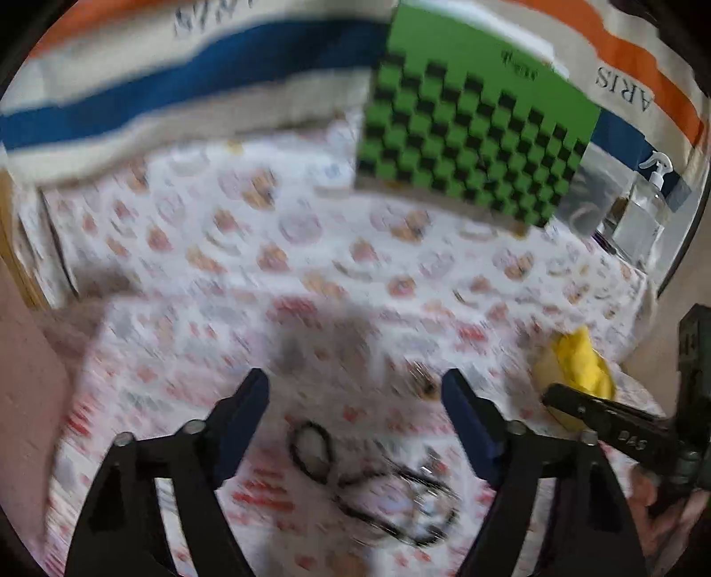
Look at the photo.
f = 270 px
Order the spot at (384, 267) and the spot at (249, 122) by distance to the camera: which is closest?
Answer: the spot at (249, 122)
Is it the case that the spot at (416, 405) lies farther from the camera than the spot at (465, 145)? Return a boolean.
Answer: true
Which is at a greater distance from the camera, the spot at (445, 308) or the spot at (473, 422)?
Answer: My answer is the spot at (445, 308).
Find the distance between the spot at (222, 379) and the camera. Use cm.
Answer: Maybe 19.1 centimeters.
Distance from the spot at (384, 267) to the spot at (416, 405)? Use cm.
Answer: 13.1 centimeters or so.
